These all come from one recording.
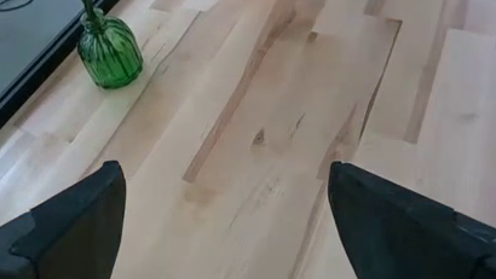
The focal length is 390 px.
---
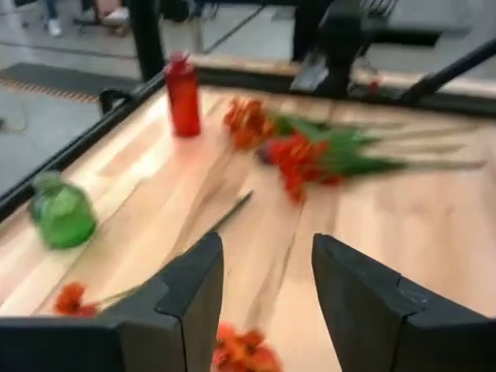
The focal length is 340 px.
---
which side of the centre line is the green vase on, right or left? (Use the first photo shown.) left
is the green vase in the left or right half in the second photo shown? left
